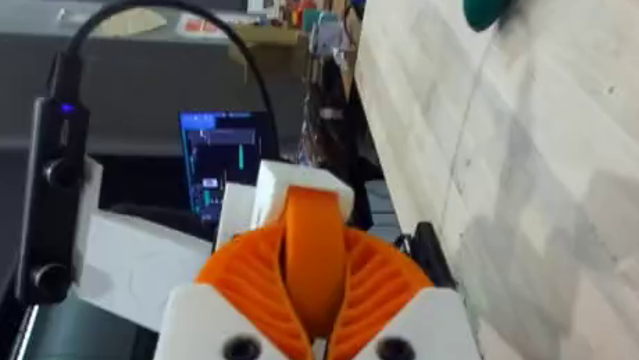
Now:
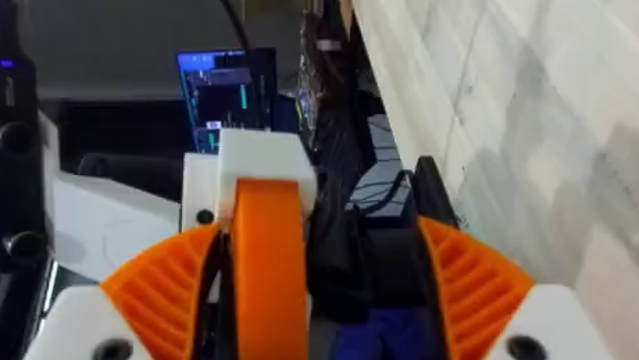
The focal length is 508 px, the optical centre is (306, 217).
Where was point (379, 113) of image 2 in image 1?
[378, 178]
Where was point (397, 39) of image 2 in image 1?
[398, 113]
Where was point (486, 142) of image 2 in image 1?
[483, 210]
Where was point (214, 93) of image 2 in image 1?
[212, 152]
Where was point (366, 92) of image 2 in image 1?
[364, 158]
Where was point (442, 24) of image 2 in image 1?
[442, 102]
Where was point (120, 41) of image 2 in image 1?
[124, 98]
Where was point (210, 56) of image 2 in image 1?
[211, 117]
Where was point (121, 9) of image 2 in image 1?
[128, 68]
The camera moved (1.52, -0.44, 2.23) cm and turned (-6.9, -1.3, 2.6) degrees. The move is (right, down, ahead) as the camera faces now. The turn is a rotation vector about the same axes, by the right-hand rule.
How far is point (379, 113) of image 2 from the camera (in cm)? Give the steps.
Match in image 1: (378, 178)
Lens distortion: small
Without the rotation = (378, 178) rotated by (6.9, 1.3, -2.6) degrees = (388, 112)
Disparity in x = 388 - 379 = 9 px, too small to triangulate
Depth by eye: about 91.2 cm
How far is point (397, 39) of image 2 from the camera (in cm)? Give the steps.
Match in image 1: (398, 113)
Lens distortion: small
Without the rotation = (398, 113) rotated by (6.9, 1.3, -2.6) degrees = (407, 42)
Disparity in x = 407 - 397 = 10 px
Pixels from centre = 407 - 306 = 101 px
Depth = (focal length * move right - pixels from centre * move ahead) / disparity = (508 * 1.52 - 101 * 2.23) / 10 = (772.16 - 225.23) / 10 = 546.93 / 10 = 54.7 cm
